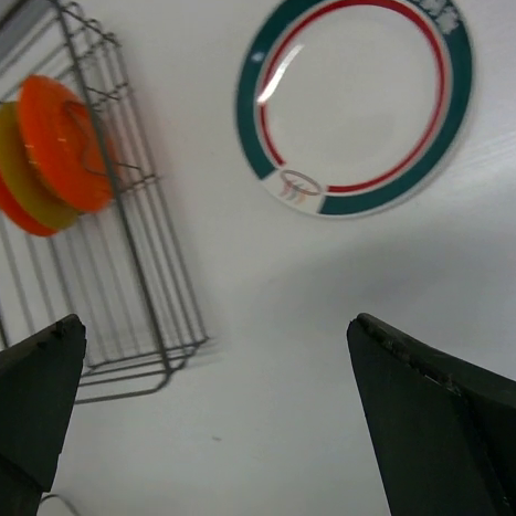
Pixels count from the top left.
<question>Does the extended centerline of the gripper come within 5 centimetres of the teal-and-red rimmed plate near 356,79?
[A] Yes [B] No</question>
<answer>B</answer>
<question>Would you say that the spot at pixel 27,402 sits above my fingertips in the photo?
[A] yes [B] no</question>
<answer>B</answer>
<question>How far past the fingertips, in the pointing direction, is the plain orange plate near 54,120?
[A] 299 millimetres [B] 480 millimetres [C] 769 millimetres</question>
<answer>A</answer>
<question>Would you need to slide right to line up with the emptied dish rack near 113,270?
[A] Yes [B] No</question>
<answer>B</answer>
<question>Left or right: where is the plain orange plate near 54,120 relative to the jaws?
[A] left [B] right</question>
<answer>A</answer>
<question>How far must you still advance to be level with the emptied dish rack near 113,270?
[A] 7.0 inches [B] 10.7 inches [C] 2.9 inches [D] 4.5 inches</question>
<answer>B</answer>
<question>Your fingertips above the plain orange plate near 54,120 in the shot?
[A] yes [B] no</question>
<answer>B</answer>
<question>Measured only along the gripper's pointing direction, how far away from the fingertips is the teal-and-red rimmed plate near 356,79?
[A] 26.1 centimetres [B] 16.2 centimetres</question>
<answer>A</answer>
